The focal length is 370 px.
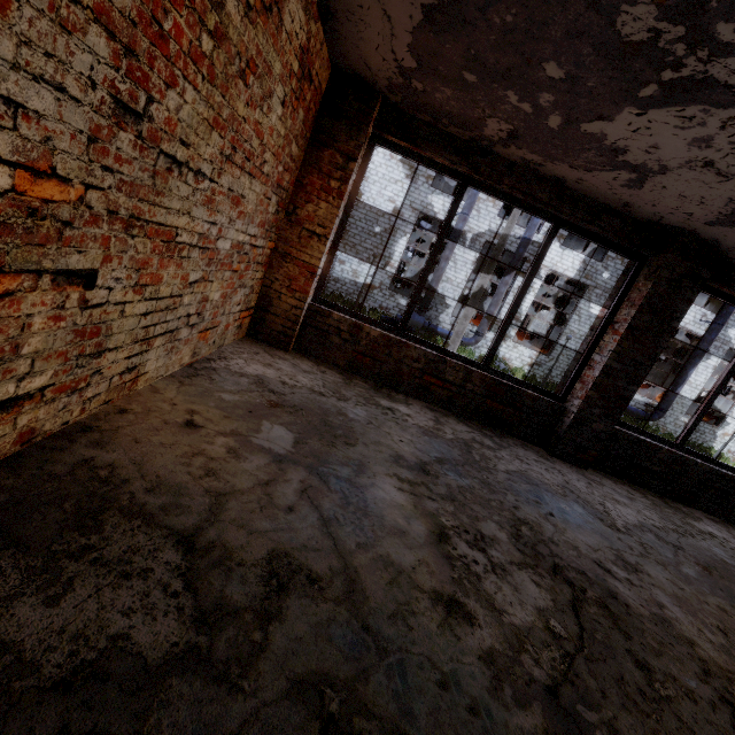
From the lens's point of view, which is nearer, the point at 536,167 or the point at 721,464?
the point at 536,167

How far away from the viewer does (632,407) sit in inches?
965

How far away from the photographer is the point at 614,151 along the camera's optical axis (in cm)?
335

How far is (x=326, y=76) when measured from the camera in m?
3.98

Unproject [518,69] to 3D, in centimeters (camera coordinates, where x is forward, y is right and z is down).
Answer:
(282, 116, -229)

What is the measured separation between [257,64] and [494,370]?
4263 millimetres

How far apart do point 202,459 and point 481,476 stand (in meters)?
2.59

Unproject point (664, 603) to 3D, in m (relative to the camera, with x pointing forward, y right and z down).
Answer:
(2.75, 2.22, 1.76)

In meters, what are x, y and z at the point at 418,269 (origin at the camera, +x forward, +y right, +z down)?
(41.19, 5.73, -11.00)

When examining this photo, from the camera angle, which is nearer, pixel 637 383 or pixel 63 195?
pixel 63 195

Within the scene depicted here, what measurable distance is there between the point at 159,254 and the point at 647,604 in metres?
4.09

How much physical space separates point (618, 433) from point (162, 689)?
5.94 meters

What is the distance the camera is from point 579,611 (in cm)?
227

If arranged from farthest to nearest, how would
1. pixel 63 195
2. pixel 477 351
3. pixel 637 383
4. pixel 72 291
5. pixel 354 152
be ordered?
1. pixel 477 351
2. pixel 637 383
3. pixel 354 152
4. pixel 72 291
5. pixel 63 195

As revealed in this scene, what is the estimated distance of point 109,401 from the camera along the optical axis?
2344mm

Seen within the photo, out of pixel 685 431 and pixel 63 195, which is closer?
pixel 63 195

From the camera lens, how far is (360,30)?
3.16 metres

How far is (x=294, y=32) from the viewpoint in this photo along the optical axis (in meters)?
2.85

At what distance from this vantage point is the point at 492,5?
7.70 feet

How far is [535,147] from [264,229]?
3.00 metres

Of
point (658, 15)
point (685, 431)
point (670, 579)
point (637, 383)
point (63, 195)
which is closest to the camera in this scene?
point (63, 195)

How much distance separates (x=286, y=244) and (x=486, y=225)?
21.4 meters

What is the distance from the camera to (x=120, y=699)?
42.5 inches
